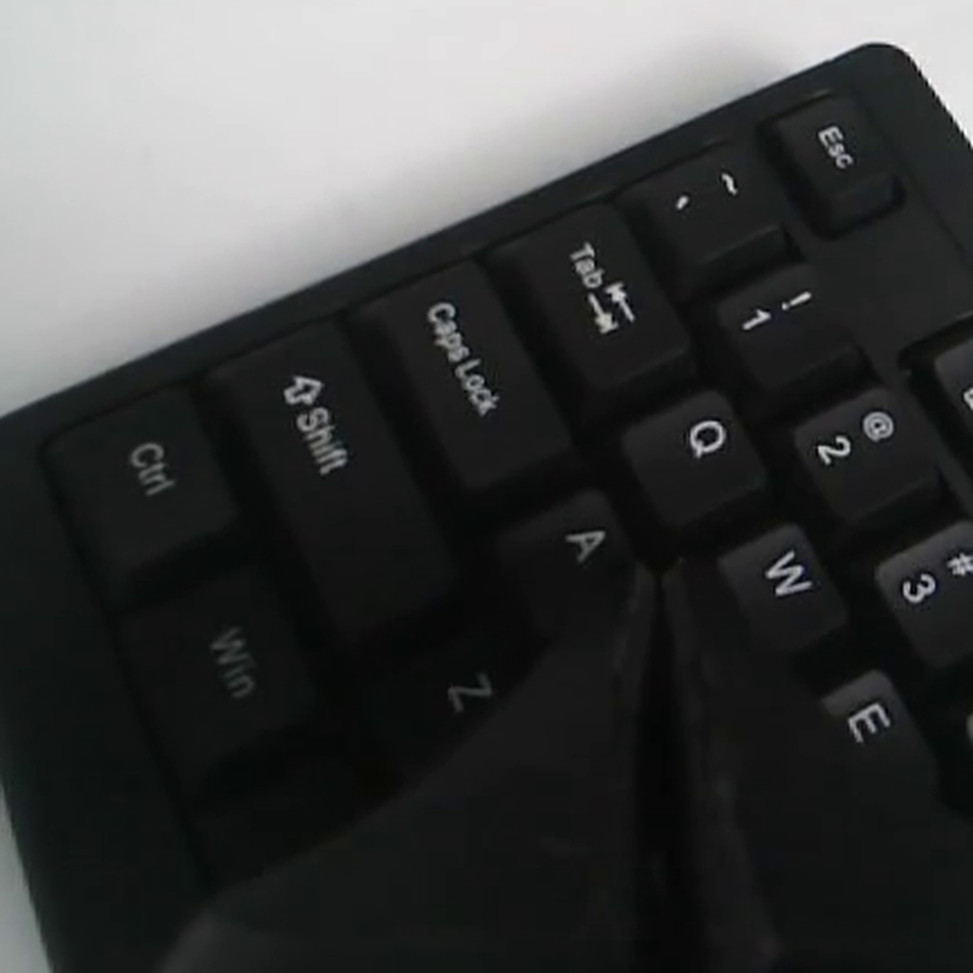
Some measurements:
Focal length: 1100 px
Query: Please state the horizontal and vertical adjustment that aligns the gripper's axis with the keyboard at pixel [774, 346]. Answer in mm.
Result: right: 16 mm / up: 30 mm
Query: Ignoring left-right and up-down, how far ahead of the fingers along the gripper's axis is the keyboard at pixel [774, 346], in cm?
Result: about 3.1 cm
